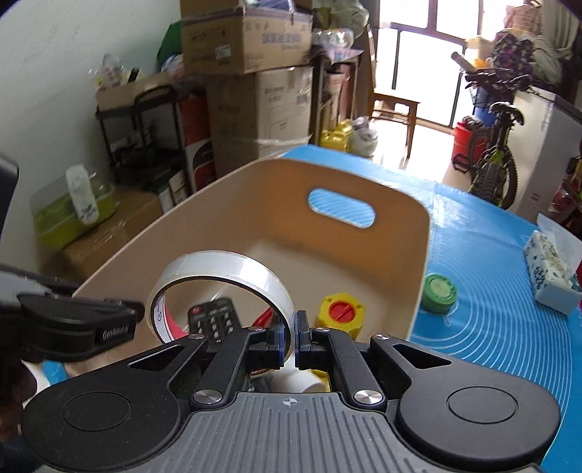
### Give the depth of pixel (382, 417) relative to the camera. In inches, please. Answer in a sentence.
Pixel (382, 417) has a depth from the camera of 2.0 in.

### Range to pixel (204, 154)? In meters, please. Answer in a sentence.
In this image, the depth of pixel (204, 154) is roughly 1.029 m.

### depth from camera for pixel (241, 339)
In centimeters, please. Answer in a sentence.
Along the camera's viewing axis, pixel (241, 339) is 9.2 cm out.

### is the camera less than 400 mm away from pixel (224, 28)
no

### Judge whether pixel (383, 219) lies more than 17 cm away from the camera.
yes

